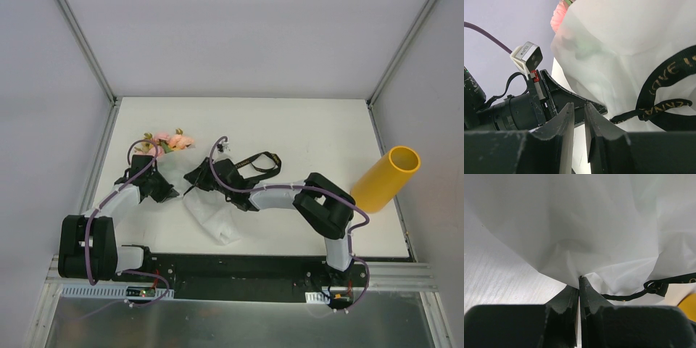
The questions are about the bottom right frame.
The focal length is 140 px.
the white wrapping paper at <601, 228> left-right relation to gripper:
right
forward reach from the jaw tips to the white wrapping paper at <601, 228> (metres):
0.047
